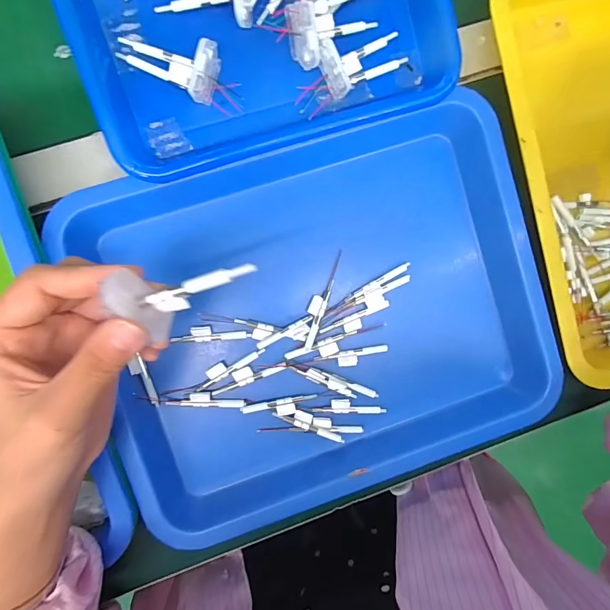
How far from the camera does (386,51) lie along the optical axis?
282 millimetres

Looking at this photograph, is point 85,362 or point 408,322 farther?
point 408,322

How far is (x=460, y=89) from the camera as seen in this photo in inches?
11.31

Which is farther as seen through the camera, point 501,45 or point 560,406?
point 560,406

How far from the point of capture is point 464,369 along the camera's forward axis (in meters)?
0.320

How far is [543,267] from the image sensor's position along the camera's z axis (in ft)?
0.956

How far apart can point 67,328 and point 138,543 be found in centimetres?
21.9

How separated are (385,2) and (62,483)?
0.365m

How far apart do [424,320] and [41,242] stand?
0.929 ft

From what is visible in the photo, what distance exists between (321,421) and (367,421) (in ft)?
0.125

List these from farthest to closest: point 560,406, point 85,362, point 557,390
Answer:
1. point 560,406
2. point 557,390
3. point 85,362

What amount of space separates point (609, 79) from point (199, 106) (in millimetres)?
344

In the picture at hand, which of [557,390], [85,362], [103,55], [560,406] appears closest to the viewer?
[85,362]

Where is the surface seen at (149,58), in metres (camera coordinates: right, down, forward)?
(-0.104, -0.165, 0.258)

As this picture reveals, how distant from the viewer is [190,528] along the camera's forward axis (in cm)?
27.5

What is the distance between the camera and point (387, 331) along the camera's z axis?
30.6 cm

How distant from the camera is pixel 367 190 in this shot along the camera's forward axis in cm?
30.1

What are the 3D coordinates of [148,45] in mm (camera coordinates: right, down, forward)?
(-105, -175, 259)

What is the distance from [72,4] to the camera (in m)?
0.235

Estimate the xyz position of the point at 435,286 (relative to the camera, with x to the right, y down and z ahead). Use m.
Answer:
(0.107, -0.015, 0.310)

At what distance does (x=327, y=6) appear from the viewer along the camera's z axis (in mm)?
252

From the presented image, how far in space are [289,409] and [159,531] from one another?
124 millimetres

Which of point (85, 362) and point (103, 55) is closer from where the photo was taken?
point (85, 362)
